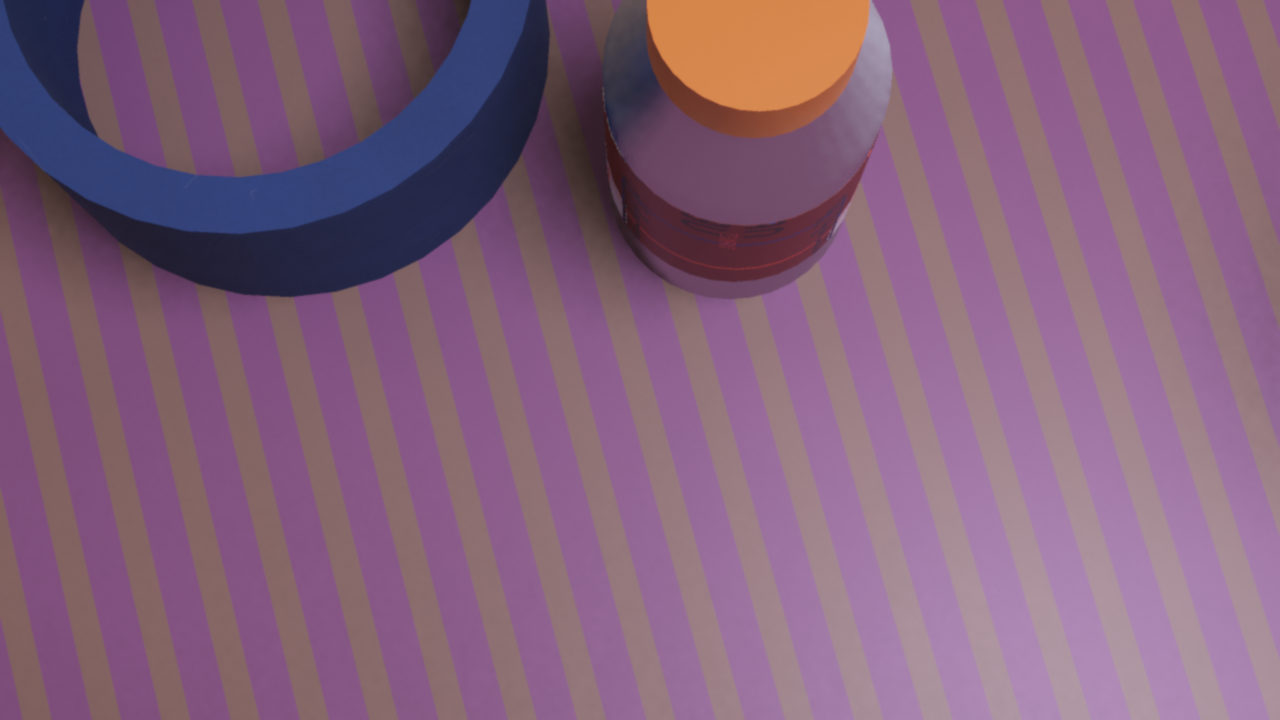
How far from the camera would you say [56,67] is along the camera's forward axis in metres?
0.360

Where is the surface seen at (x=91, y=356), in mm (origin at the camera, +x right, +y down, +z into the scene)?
(-96, -1, 370)

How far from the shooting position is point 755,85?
0.927 feet

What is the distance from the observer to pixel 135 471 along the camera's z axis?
1.204 feet

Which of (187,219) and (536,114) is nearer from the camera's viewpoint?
(187,219)

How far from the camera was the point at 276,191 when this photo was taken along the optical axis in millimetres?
326

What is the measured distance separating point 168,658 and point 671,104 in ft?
0.451

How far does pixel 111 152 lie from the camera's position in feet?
1.074

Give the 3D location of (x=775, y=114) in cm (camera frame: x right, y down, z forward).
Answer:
(1.8, -3.3, 28.4)

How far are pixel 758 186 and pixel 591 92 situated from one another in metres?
0.082

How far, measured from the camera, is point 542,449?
36.8cm

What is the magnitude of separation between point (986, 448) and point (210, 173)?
145mm

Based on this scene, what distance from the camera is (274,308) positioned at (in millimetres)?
372

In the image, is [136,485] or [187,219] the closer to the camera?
[187,219]

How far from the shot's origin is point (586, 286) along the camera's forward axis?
1.223 feet

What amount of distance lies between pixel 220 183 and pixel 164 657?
0.087 meters
